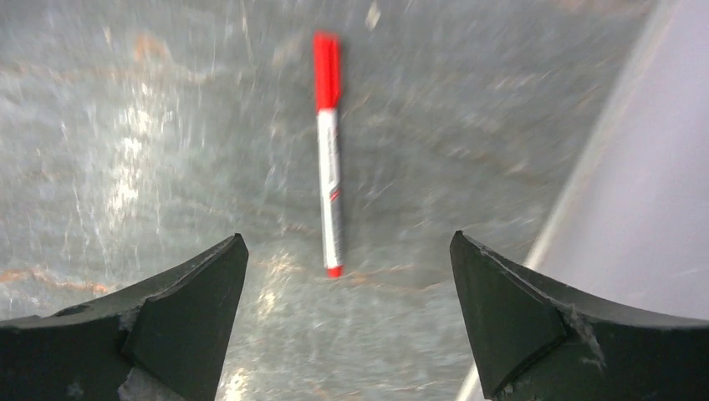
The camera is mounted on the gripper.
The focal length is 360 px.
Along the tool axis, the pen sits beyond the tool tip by 0.07 m.
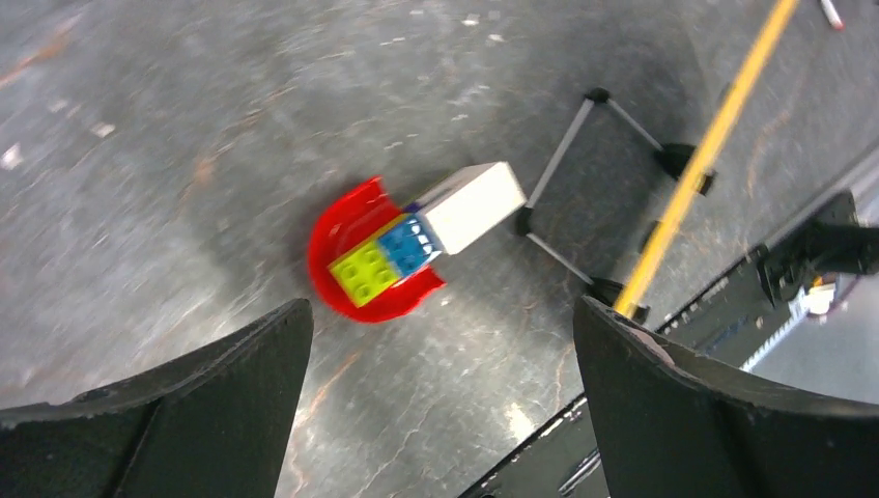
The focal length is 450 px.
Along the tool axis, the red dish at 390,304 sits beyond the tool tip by 0.10 m.
